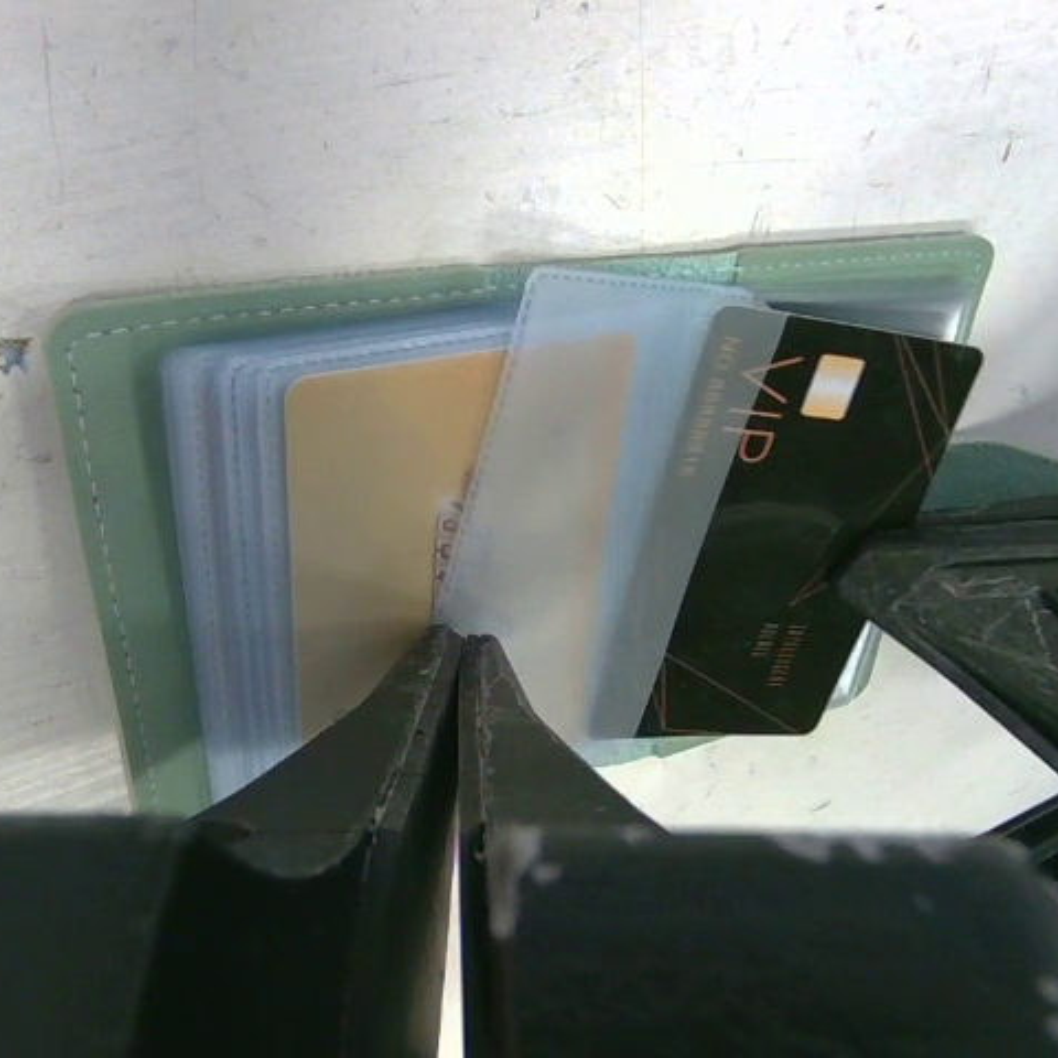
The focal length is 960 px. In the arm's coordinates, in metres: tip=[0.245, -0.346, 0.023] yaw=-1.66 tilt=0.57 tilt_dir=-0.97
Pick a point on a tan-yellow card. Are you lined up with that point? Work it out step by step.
Tan-yellow card: pixel (366, 519)
Going straight down, the gripper lands at: (433, 616)
Error right in the picture ≈ -0.011 m
Error up in the picture ≈ 0.020 m
Picture right, in the arm's axes = (cos(yaw), sin(yaw)) = (cos(-1.66), sin(-1.66)) = (-0.089, -0.996)
Picture up, in the arm's axes = (-sin(yaw), cos(yaw)) = (0.996, -0.089)
Move = error right · picture right + error up · picture up = -0.011 · (-0.089, -0.996) + 0.020 · (0.996, -0.089) = (0.021, 0.009) m
New position = tip + move = (0.245, -0.346) + (0.021, 0.009) = (0.266, -0.337) m
Distance to move = √(0.021² + 0.009²) = 0.023 m
Lined up (within 0.02 m)? 0.023 ≥ 0.02, so no
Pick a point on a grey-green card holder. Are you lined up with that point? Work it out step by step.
Grey-green card holder: pixel (104, 530)
Going straight down, the gripper lands at: (433, 616)
Error right in the picture ≈ -0.046 m
Error up in the picture ≈ 0.026 m
Picture right, in the arm's axes = (cos(yaw), sin(yaw)) = (cos(-1.66), sin(-1.66)) = (-0.089, -0.996)
Picture up, in the arm's axes = (-sin(yaw), cos(yaw)) = (0.996, -0.089)
Move = error right · picture right + error up · picture up = -0.046 · (-0.089, -0.996) + 0.026 · (0.996, -0.089) = (0.030, 0.044) m
New position = tip + move = (0.245, -0.346) + (0.030, 0.044) = (0.275, -0.302) m
Distance to move = √(0.030² + 0.044²) = 0.053 m
Lined up (within 0.02 m)? 0.053 ≥ 0.02, so no
